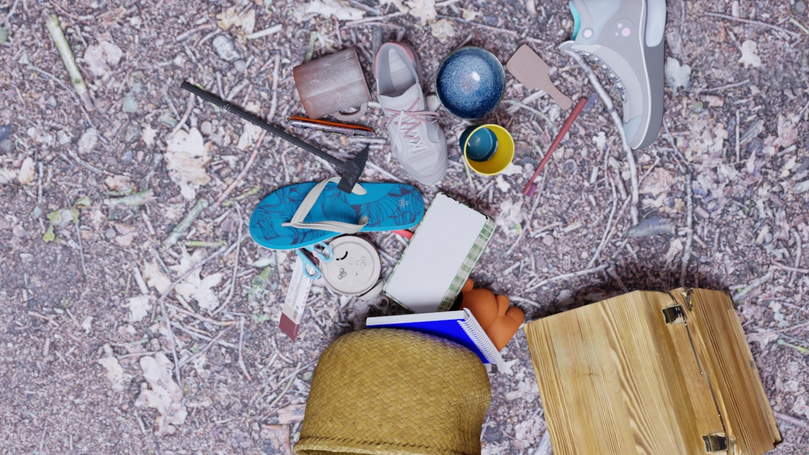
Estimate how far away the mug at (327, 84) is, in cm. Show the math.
Edges: (325, 56), (346, 120)
Physical span across the line of sight ≈ 10.9 cm
Span in pixels = √((346 - 325)² + (120 - 56)²) = 67 px
Focal length ≈ 580 px
Depth = focal length · physical span / span in pixels = 580 · 10.9 / 67 = 94.4 cm
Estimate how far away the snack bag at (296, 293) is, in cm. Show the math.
Edges: (298, 257), (292, 340)
Physical span across the line of sight ≈ 14.8 cm
Span in pixels = √((298 - 292)² + (340 - 257)²) = 83 px
Depth = focal length · physical span / span in pixels = 580 · 14.8 / 83 = 103.4 cm
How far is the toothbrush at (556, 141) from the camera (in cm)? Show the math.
Edges: (584, 97), (525, 195)
Physical span across the line of sight ≈ 19.9 cm
Span in pixels = √((584 - 525)² + (195 - 97)²) = 114 px
Depth = focal length · physical span / span in pixels = 580 · 19.9 / 114 = 101.2 cm
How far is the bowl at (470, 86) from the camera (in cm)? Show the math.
Edges: (470, 46), (470, 119)
Physical span across the line of sight ≈ 11.9 cm
Span in pixels = 119 - 46 = 73 px
Depth = focal length · physical span / span in pixels = 580 · 11.9 / 73 = 94.5 cm
